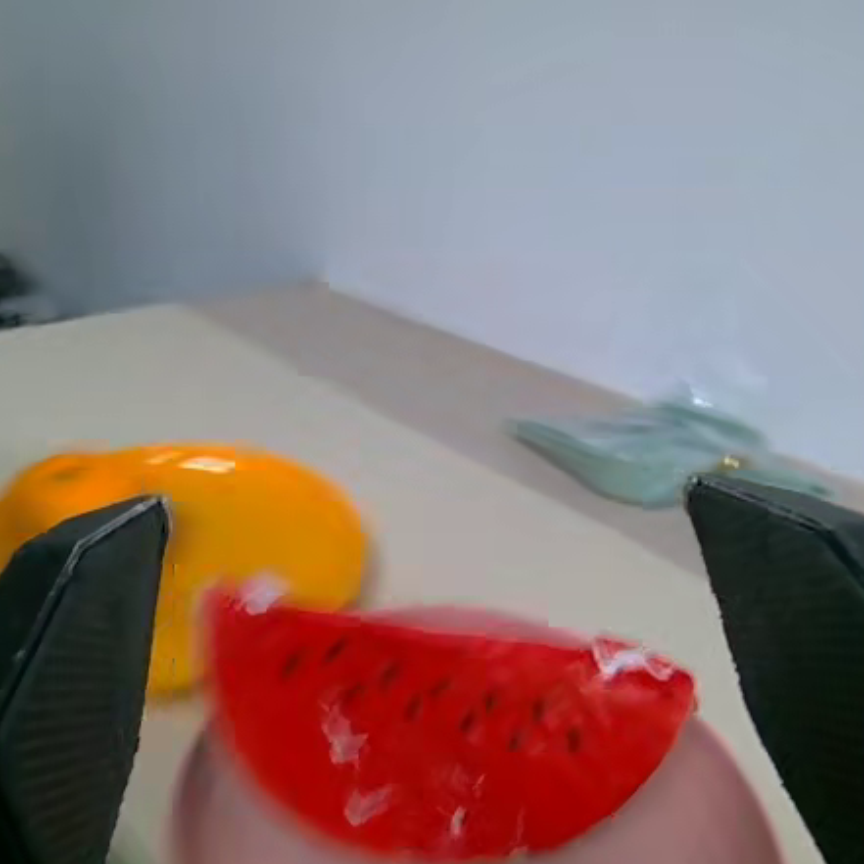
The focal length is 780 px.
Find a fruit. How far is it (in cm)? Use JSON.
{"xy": [432, 745], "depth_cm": 22.3}
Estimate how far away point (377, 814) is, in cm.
22.1
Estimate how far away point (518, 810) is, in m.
0.226
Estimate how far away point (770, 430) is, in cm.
55.6
